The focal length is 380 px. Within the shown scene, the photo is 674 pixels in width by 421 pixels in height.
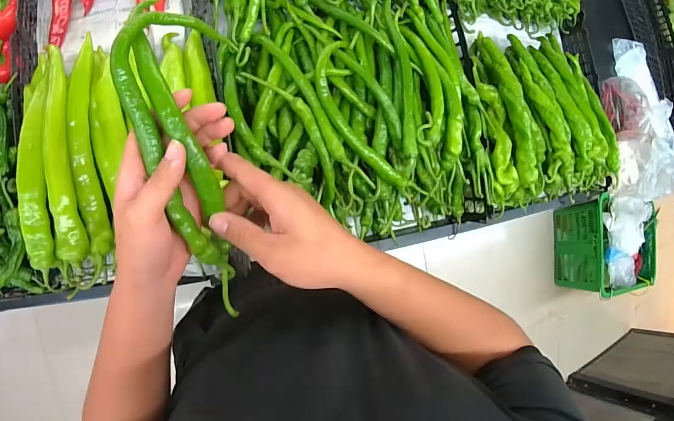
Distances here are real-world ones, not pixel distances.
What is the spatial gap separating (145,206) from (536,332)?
226.4cm

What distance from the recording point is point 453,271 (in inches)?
65.71

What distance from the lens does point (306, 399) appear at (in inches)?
8.63

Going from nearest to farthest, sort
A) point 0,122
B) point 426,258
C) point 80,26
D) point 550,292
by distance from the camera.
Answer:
point 0,122 < point 80,26 < point 426,258 < point 550,292

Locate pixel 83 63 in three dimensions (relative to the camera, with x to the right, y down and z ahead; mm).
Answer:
(-293, -181, 347)

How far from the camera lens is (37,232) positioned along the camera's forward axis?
32.3cm

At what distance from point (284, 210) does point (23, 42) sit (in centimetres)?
49.0

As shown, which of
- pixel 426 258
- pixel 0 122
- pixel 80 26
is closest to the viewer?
pixel 0 122

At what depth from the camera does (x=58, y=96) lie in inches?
12.75

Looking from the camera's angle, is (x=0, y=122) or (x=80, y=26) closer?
(x=0, y=122)

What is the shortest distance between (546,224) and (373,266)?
6.246 feet

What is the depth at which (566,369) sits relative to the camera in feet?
6.421

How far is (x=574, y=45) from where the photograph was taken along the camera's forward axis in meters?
0.698

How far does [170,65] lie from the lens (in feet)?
1.333

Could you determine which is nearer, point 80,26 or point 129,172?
point 129,172

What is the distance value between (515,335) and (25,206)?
549 mm

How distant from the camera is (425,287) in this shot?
1.003ft

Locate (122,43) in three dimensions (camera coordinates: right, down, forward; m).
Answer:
(-0.154, -0.127, 0.227)

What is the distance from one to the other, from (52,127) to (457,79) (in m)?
0.520

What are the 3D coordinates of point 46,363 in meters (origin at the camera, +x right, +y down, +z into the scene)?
(-1.157, 0.640, 1.097)

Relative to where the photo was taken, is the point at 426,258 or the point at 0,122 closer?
the point at 0,122

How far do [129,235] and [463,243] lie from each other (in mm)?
1615

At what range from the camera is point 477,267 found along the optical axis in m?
1.720
